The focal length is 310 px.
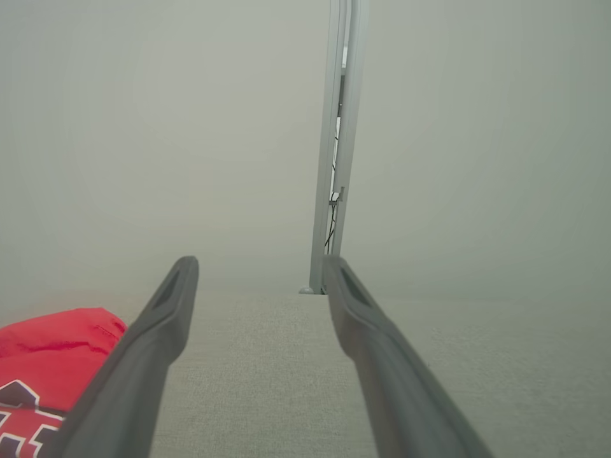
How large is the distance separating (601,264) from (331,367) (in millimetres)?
852

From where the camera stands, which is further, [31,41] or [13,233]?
[13,233]

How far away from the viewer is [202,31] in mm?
608

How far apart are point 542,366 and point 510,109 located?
0.549 metres

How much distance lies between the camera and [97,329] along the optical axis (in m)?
0.295

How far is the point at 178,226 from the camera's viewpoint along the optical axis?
0.734 metres

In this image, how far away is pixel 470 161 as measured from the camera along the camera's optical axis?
0.738 m

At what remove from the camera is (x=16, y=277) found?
29.57 inches

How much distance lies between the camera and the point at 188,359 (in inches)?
13.01

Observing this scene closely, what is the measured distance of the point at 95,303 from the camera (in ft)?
1.436

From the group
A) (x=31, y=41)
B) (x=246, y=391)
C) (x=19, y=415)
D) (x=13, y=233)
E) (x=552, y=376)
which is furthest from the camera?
(x=13, y=233)

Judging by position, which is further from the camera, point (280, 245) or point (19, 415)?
point (280, 245)

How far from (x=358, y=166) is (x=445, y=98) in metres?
0.225

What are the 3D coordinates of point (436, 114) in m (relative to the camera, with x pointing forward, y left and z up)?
(0.702, -0.276, 0.245)

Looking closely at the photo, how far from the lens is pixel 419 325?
1.457 ft

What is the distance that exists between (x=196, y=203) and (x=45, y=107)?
1.319 feet

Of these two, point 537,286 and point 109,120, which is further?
point 537,286

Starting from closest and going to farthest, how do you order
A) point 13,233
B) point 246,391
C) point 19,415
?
point 19,415 < point 246,391 < point 13,233

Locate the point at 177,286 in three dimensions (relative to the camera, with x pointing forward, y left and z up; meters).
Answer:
(0.085, 0.036, -0.016)

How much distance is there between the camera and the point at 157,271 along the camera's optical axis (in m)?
0.766

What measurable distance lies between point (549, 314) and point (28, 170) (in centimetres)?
107.9

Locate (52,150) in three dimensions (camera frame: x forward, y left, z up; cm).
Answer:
(65.3, 58.9, 18.3)

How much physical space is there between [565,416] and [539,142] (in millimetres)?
619
